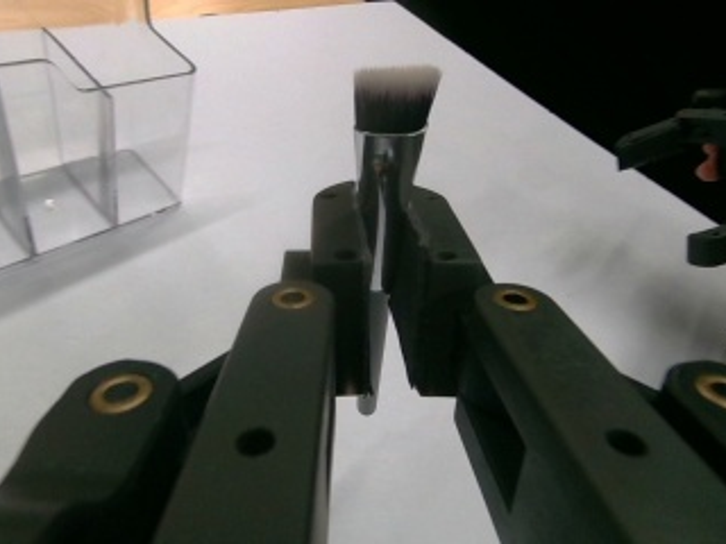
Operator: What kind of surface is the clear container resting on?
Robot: A plain white tabletop
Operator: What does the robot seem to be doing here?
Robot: Holding a makeup brush
Operator: In this image, which is closer: the brush at (395, 103) or the spot at (488, 255)?
Robot: The brush at (395, 103)
Operator: Tell me whether the spot at (134, 132) is closer to the camera than the spot at (520, 218). Write 1 for yes and 0 for no.
Robot: 1
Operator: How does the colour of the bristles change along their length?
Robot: The bristles are dark at the base and fade to a pale colour at the tips.
Operator: Quick one: depth of the organizer at (26, 148)?
Robot: 18.5 cm
Operator: From this vantage point, how far off is the spot at (82, 98)?
Robot: 18.8 cm
